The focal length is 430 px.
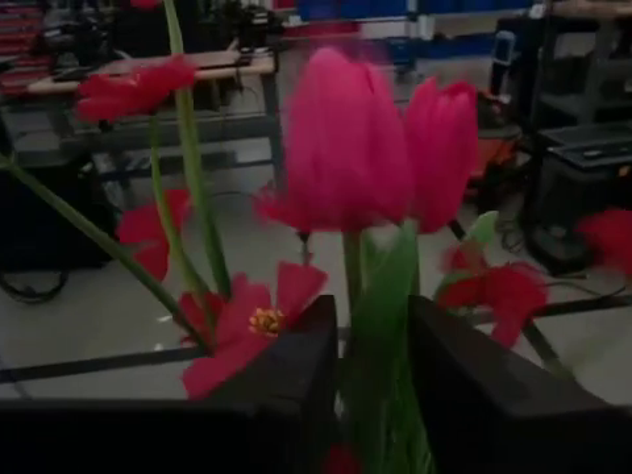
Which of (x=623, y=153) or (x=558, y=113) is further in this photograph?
(x=558, y=113)

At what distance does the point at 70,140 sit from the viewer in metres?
2.39

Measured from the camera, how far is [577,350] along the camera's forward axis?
1508 mm

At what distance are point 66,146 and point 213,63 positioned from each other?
88.5cm

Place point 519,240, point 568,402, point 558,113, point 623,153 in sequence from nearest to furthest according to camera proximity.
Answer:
point 568,402
point 623,153
point 519,240
point 558,113

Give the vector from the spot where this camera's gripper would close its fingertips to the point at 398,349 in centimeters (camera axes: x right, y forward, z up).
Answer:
(0.5, -0.7, -0.8)

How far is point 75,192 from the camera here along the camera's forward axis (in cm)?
212.3

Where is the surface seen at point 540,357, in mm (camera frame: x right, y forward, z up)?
(810, 1497, -435)

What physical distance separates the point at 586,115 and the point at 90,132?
10.028 feet

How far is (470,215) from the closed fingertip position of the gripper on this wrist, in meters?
2.58

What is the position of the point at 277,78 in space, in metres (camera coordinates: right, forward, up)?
(-0.205, 2.291, 0.846)

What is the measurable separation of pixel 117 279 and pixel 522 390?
7.602 feet

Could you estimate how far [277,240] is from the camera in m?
2.31

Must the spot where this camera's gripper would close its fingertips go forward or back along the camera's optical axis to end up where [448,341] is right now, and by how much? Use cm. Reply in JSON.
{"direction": "back", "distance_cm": 3.2}

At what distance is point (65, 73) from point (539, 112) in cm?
310.3

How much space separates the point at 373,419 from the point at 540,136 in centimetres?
218.6

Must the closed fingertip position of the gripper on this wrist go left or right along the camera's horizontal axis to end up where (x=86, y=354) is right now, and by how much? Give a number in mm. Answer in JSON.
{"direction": "left", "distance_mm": 924}

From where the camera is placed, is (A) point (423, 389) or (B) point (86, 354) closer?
(A) point (423, 389)

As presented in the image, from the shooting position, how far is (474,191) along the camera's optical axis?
244.7 cm

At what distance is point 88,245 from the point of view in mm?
2220

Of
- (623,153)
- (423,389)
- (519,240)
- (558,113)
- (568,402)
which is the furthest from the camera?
(558,113)

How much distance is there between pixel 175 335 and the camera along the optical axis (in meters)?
1.77

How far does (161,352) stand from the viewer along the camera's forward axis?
1699 mm

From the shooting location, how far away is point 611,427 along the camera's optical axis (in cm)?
3.8

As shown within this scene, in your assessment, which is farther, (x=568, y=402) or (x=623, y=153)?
(x=623, y=153)

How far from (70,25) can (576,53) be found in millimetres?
3259

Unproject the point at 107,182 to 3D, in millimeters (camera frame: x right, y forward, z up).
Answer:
(-1262, 2635, 331)
